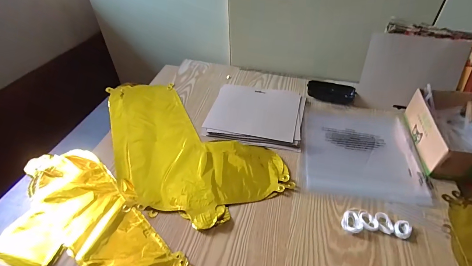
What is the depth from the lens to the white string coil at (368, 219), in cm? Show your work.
Opposite edges: (358, 212), (378, 229)
Actual size across the line of sight: about 4.0 cm
Size in the image = sqrt((378 - 358)^2 + (229 - 212)^2) = 26 px
Focal length: about 270 px
Depth = focal length * actual size / size in the image = 270 * 4.0 / 26 = 41.5 cm
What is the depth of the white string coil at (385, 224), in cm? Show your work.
Opposite edges: (380, 212), (389, 234)
Actual size across the line of sight: about 3.7 cm
Size in the image = sqrt((389 - 380)^2 + (234 - 212)^2) = 24 px
Depth = focal length * actual size / size in the image = 270 * 3.7 / 24 = 41.6 cm
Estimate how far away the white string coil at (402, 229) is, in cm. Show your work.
Opposite edges: (403, 220), (403, 239)
Actual size across the line of sight: about 2.9 cm
Size in the image = 239 - 220 = 19 px
Depth = focal length * actual size / size in the image = 270 * 2.9 / 19 = 41.2 cm
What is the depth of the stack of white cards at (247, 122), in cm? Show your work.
Opposite edges: (202, 124), (301, 139)
Actual size across the line of sight: about 22.5 cm
Size in the image = sqrt((301 - 202)^2 + (139 - 124)^2) = 100 px
Depth = focal length * actual size / size in the image = 270 * 22.5 / 100 = 60.8 cm
